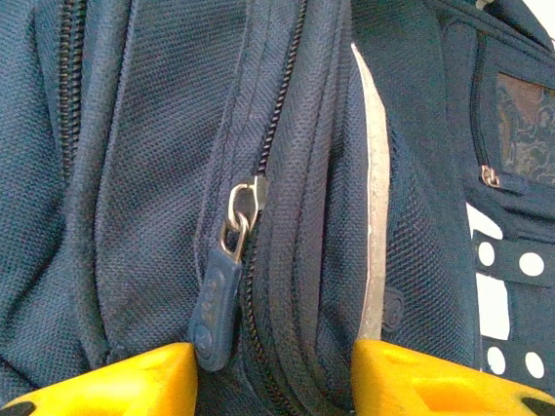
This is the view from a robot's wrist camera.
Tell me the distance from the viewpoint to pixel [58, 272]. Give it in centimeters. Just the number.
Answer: 8.7
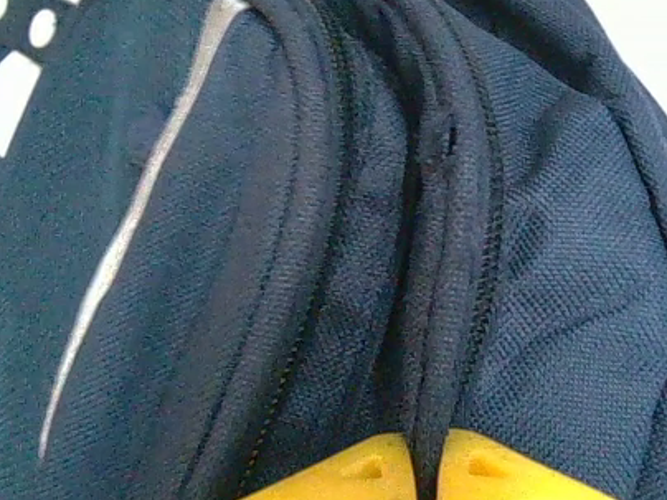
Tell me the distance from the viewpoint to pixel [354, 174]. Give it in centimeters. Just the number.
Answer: 11.4
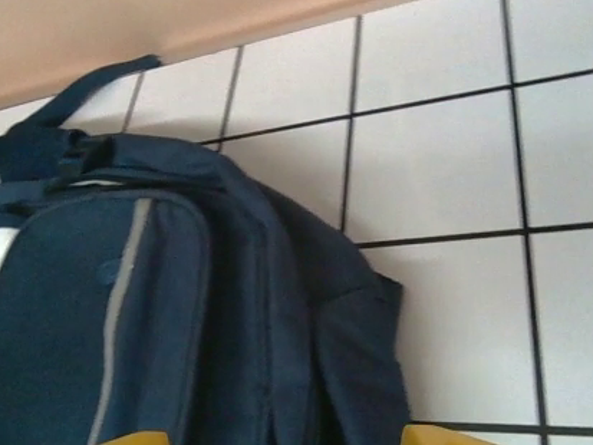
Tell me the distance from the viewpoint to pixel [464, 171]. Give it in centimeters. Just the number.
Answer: 33.0
